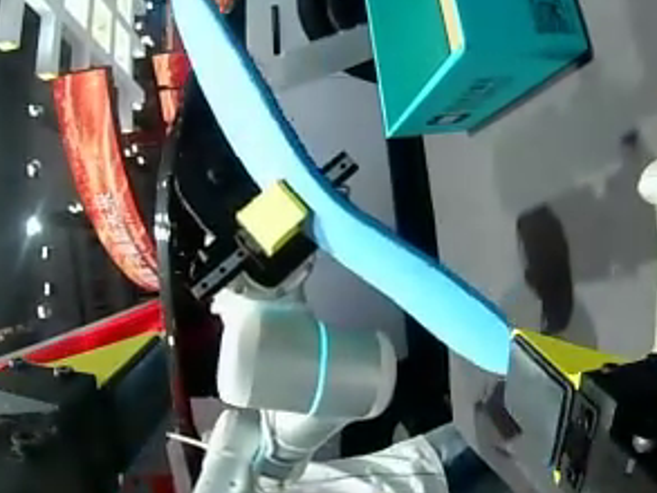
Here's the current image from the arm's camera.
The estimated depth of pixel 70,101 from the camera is 5.851 metres.
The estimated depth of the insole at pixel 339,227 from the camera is 0.209 metres.
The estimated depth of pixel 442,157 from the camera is 0.907 metres.
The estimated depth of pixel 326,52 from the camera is 0.826 metres.
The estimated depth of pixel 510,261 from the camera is 0.661 metres.
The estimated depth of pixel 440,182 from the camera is 0.942 metres.
